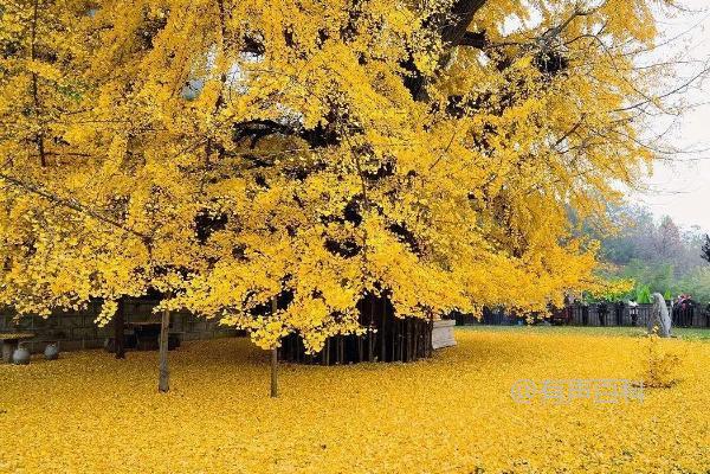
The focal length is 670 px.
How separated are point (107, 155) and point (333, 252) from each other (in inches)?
124

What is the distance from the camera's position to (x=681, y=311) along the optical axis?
24.2m

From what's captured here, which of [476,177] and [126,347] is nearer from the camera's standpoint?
[476,177]

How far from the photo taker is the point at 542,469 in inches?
212

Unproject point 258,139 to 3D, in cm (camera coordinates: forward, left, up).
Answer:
(1246, 178, 180)

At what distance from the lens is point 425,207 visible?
870 cm

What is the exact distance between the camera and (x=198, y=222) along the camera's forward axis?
373 inches

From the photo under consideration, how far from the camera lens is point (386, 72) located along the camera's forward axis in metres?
8.84

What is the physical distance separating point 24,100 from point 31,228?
66.1 inches

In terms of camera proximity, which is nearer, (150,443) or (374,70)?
(150,443)

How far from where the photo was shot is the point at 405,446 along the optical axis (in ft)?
20.5

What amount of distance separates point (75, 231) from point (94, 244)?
76cm

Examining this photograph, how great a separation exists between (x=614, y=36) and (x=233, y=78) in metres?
7.40

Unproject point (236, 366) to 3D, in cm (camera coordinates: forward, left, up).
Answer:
(1201, 212, -231)

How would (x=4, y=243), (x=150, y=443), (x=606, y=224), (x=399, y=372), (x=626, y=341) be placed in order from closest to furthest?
(x=150, y=443) < (x=4, y=243) < (x=399, y=372) < (x=606, y=224) < (x=626, y=341)

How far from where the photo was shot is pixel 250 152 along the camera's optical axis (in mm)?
10094

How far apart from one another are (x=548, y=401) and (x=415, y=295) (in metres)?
2.19

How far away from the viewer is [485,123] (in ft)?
35.6

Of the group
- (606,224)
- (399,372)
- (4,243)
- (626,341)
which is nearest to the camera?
(4,243)

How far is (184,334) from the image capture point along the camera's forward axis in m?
17.2

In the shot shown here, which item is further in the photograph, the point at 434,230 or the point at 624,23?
the point at 624,23

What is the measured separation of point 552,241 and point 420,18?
15.9ft

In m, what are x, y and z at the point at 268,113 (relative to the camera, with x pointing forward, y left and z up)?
(7.89, 1.02, 1.45)
